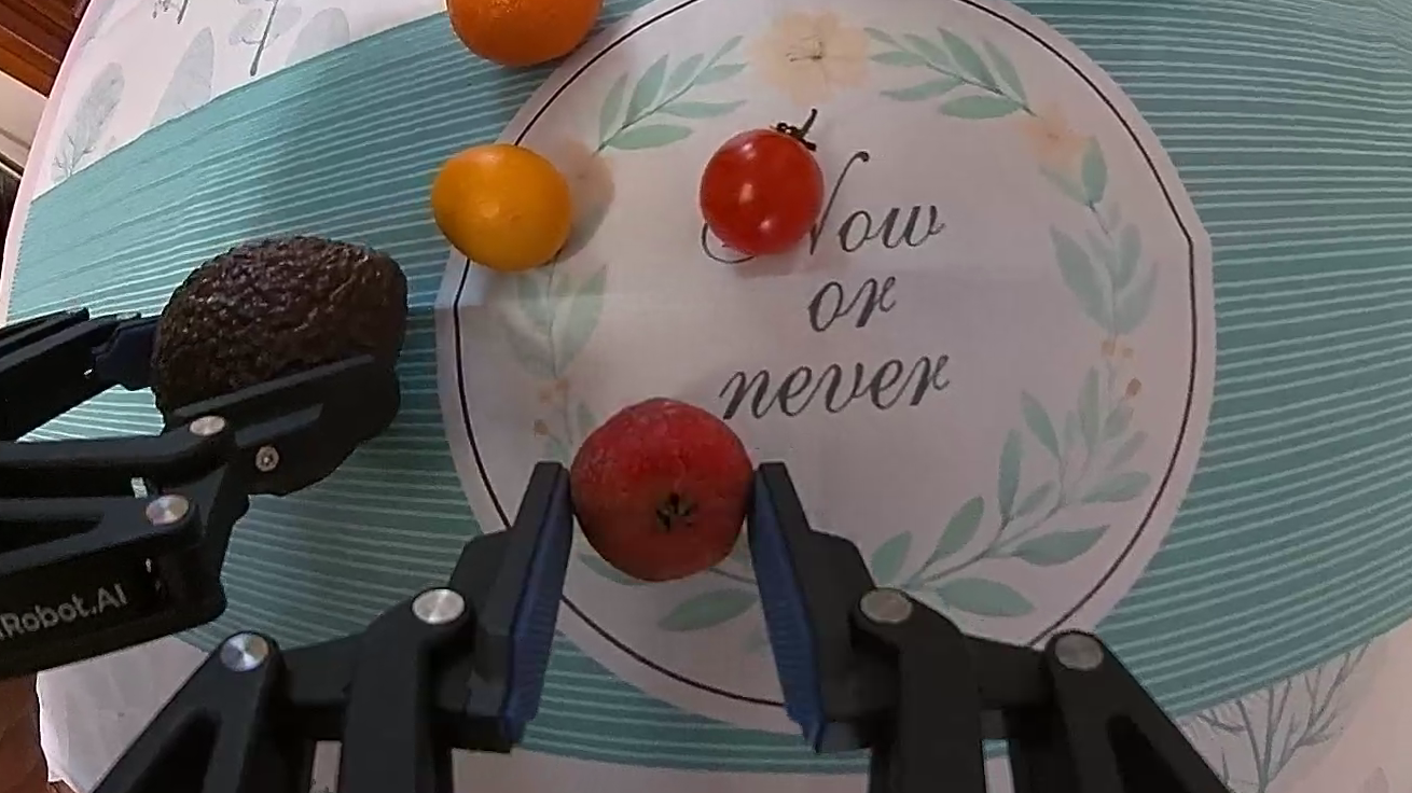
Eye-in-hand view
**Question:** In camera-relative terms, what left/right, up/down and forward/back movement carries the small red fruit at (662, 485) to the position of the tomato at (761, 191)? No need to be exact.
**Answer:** 2 centimetres right, 6 centimetres up, 3 centimetres forward

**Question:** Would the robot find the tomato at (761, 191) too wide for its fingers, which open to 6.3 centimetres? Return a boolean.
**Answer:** False

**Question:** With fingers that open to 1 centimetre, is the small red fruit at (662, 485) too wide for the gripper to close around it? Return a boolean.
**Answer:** True

